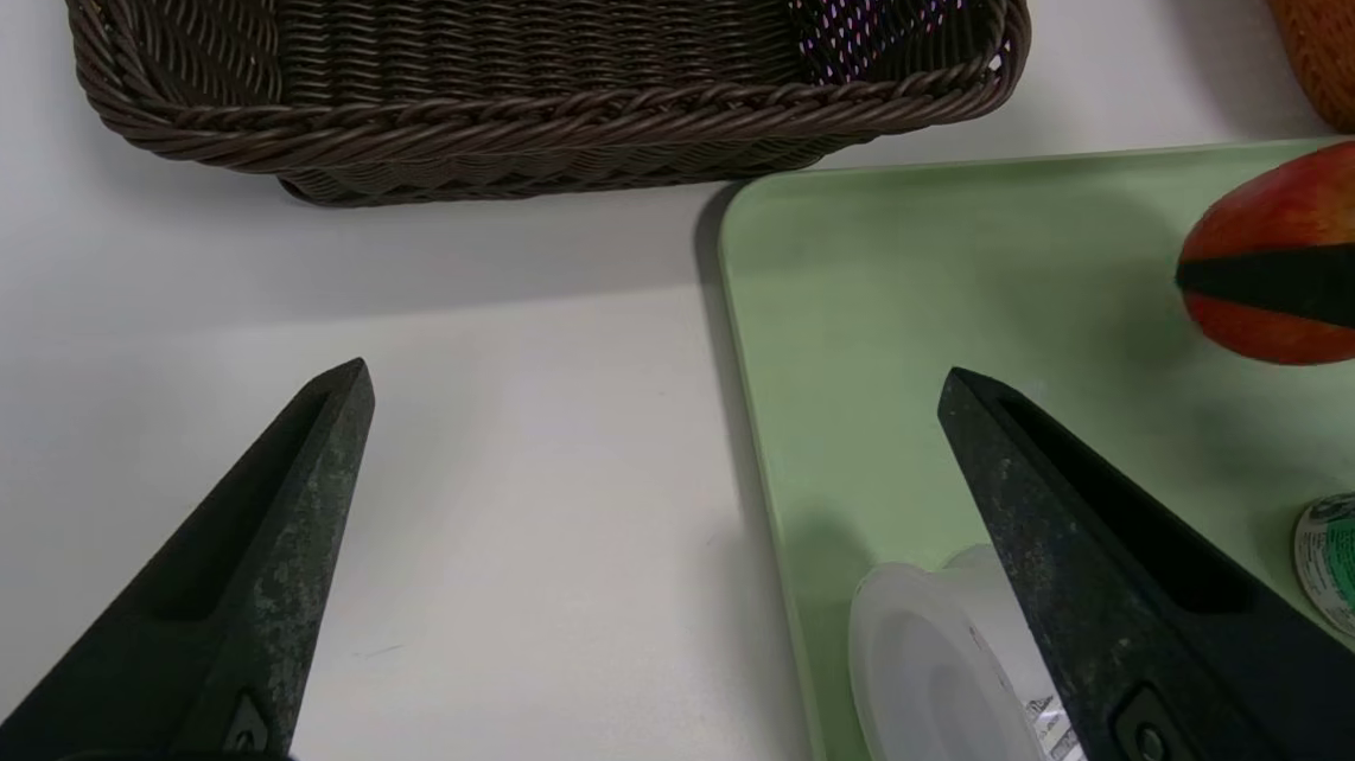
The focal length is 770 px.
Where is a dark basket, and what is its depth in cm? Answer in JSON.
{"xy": [548, 112], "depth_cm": 23.0}
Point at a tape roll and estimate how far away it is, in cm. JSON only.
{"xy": [940, 691], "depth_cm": 24.1}
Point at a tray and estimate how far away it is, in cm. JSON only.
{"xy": [904, 277], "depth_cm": 33.4}
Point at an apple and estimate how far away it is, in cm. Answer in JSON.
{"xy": [1284, 211], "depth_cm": 26.6}
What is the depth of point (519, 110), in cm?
22.8
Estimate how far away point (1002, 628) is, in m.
0.20
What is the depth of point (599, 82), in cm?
34.0
